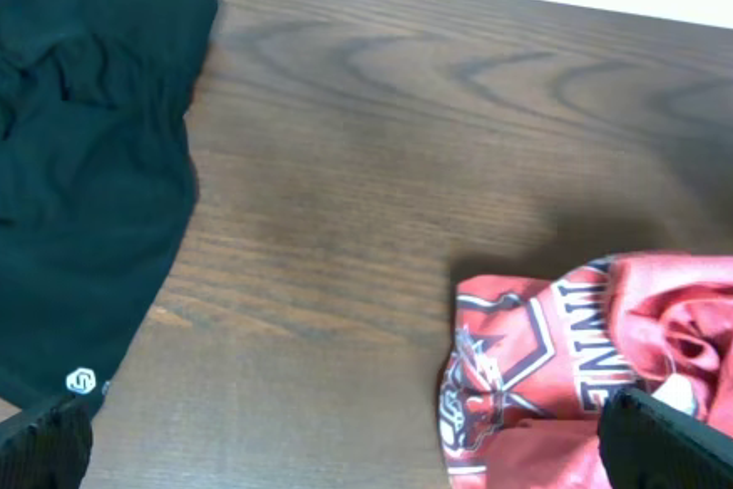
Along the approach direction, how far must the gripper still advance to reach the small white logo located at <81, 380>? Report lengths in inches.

The fingertips would draw even with the small white logo located at <81, 380> after a forward move of 8.4in.

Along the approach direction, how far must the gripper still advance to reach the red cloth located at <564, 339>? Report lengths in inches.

The fingertips would draw even with the red cloth located at <564, 339> after a forward move of 8.3in.

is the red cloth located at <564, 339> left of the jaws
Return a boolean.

False

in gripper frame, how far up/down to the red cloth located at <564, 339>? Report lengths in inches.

For the arm to point straight at the red cloth located at <564, 339>, its up/down shift in the gripper's frame is 5.7in down.

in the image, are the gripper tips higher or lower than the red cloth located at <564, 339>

The gripper tips are lower in the image.

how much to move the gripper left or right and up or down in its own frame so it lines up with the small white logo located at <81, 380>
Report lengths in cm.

The sideways and vertical offset from the gripper's axis to the small white logo located at <81, 380> is 18.1cm to the left and 18.2cm down.

